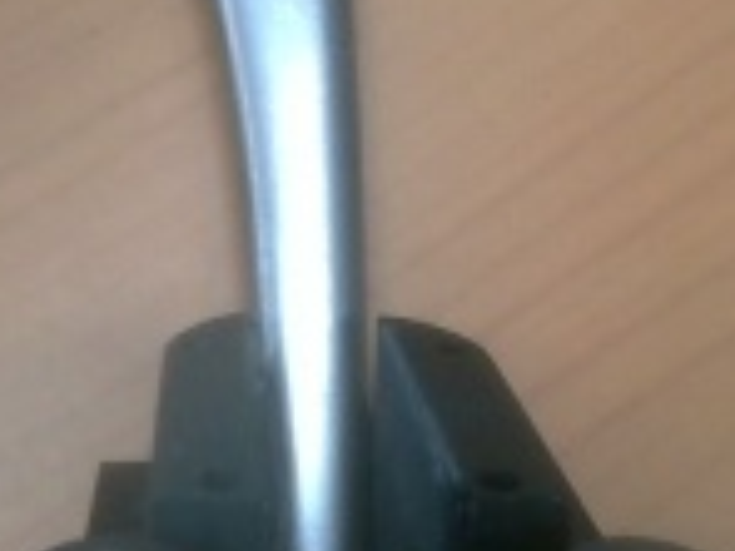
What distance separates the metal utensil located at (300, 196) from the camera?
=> ~0.100 meters
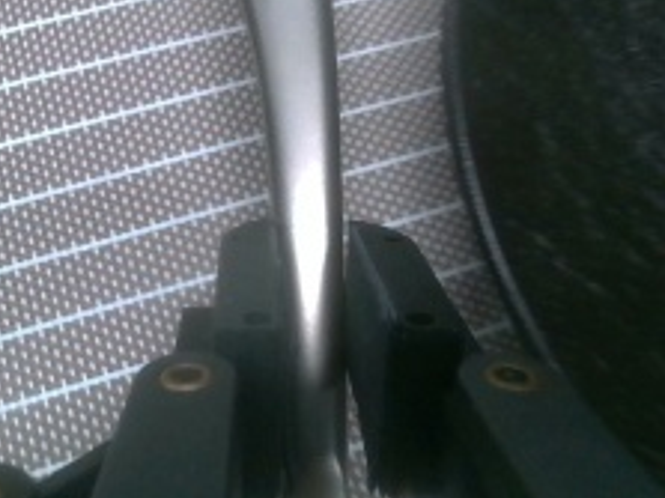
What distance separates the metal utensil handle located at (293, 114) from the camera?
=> ~0.098 meters
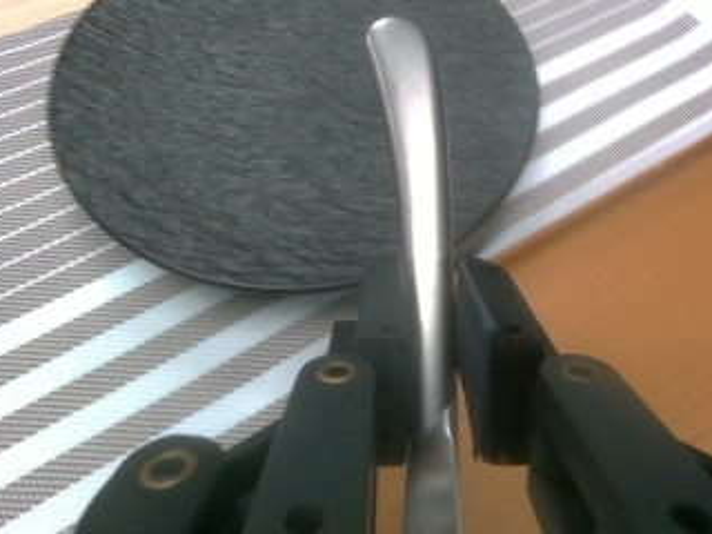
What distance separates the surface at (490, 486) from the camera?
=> ~0.162 meters
